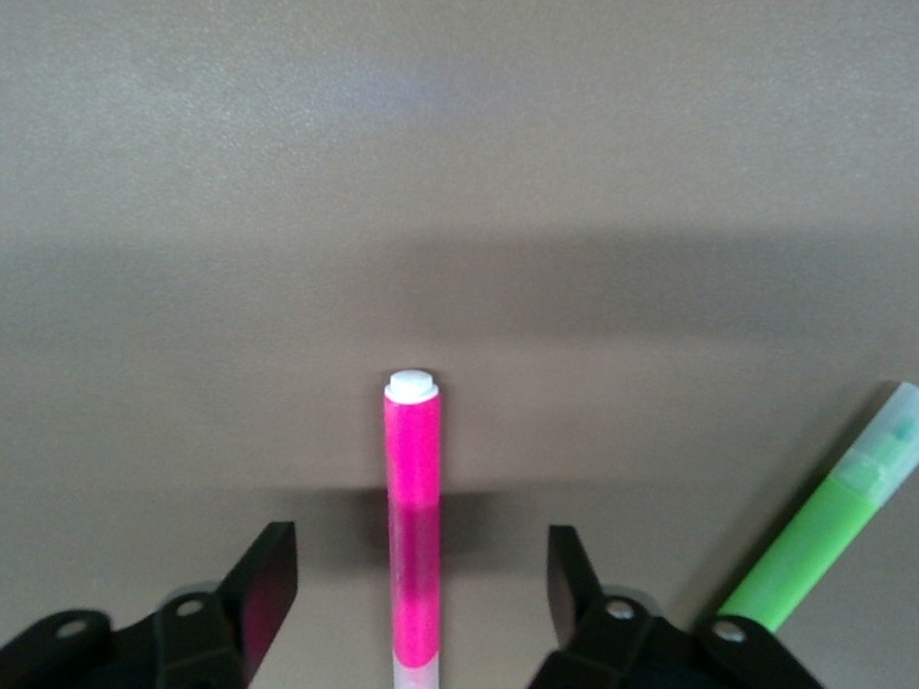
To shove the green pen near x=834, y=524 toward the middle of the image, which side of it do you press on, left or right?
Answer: right
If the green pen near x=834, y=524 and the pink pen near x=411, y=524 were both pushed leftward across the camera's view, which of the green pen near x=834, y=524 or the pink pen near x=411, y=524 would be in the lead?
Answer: the pink pen
